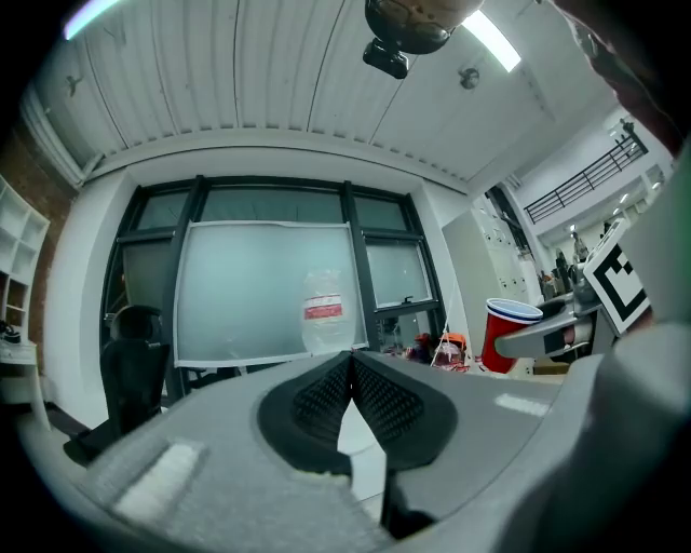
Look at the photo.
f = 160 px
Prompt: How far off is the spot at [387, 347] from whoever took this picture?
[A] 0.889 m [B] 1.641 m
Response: B

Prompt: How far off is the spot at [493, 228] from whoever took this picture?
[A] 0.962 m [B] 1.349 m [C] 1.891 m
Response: B

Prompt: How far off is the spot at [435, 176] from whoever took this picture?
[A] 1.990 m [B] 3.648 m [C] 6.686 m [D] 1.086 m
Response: A

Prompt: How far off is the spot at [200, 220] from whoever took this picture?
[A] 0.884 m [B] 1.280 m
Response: B

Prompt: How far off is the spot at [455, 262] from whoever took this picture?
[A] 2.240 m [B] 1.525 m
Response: B

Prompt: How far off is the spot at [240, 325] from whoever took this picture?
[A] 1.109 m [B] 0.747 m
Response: A

